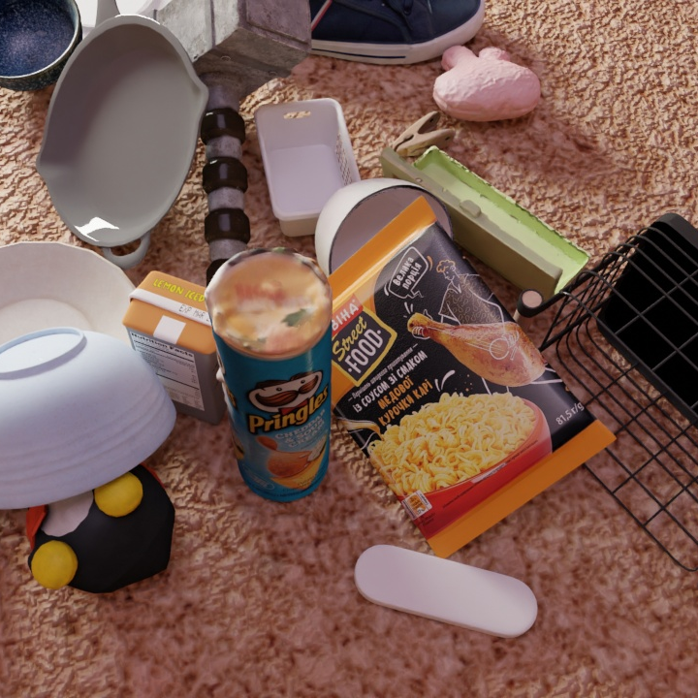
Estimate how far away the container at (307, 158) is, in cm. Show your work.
Endpoints: (285, 102), (313, 234)
True size ≈ 12.2 cm
Size in pixels = √((313 − 285)² + (234 − 102)²) = 135 px
Focal length ≈ 890 px
Distance from the camera = focal length × true size / size in pixels = 890 × 12.2 / 135 = 80.4 cm
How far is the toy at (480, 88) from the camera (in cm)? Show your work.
Endpoints: (433, 85), (540, 85)
True size ≈ 10.6 cm
Size in pixels = 540 − 433 = 107 px
Distance from the camera = focal length × true size / size in pixels = 890 × 10.6 / 107 = 88.2 cm
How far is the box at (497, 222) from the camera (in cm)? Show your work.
Endpoints: (382, 150), (568, 281)
True size ≈ 20.1 cm
Size in pixels = √((568 − 382)² + (281 − 150)²) = 228 px
Distance from the camera = focal length × true size / size in pixels = 890 × 20.1 / 228 = 78.5 cm
